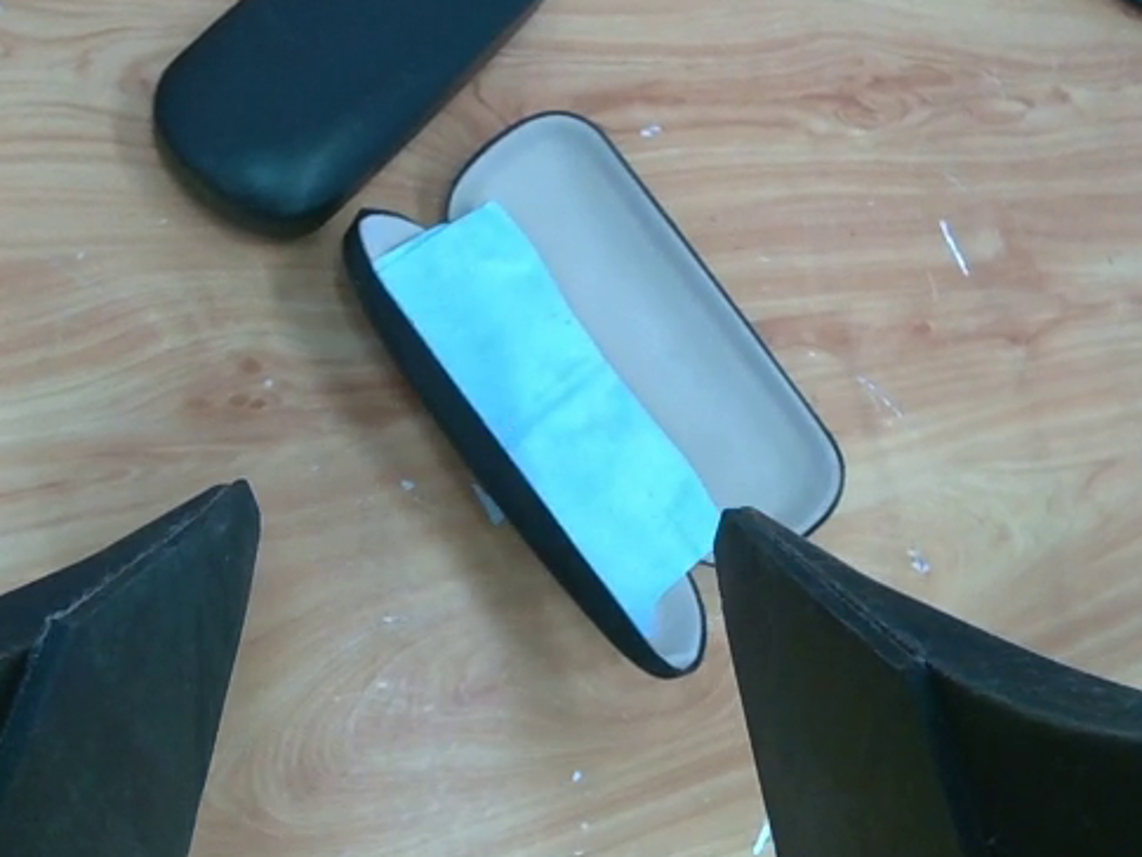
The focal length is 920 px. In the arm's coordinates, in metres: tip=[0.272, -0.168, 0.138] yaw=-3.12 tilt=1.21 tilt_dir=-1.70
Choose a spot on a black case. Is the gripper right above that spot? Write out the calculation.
Black case: at (342, 52)
Spot straight below the gripper: (316, 589)
Gap right in the picture ~ -0.013 m (measured in the arm's xy plane; from this camera angle, the point appears right of the landing spot)
Gap up in the picture ~ 0.148 m
Picture right, in the arm's axes = (cos(yaw), sin(yaw)) = (cos(-3.12), sin(-3.12)) = (-1.000, -0.022)
Picture up, in the arm's axes = (-sin(yaw), cos(yaw)) = (0.022, -1.000)
Move = gap right * picture right + gap up * picture up = -0.013 * (-1.000, -0.022) + 0.148 * (0.022, -1.000) = (0.016, -0.148) m
New position = tip + move = (0.272, -0.168) + (0.016, -0.148) = (0.288, -0.316) m
Distance to move = sqrt(0.016**2 + (-0.148)**2) = 0.149 m
Lined up (within 0.02 m)? 0.149 >= 0.02, so no
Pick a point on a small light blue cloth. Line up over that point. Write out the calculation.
Small light blue cloth: at (479, 293)
Spot straight below the gripper: (316, 589)
Gap right in the picture ~ 0.039 m
Gap up in the picture ~ 0.090 m
Picture right, in the arm's axes = (cos(yaw), sin(yaw)) = (cos(-3.12), sin(-3.12)) = (-1.000, -0.022)
Picture up, in the arm's axes = (-sin(yaw), cos(yaw)) = (0.022, -1.000)
Move = gap right * picture right + gap up * picture up = 0.039 * (-1.000, -0.022) + 0.090 * (0.022, -1.000) = (-0.037, -0.091) m
New position = tip + move = (0.272, -0.168) + (-0.037, -0.091) = (0.235, -0.259) m
Distance to move = sqrt((-0.037)**2 + (-0.091)**2) = 0.098 m
Lined up before moving (within 0.02 m)? 0.098 >= 0.02, so no
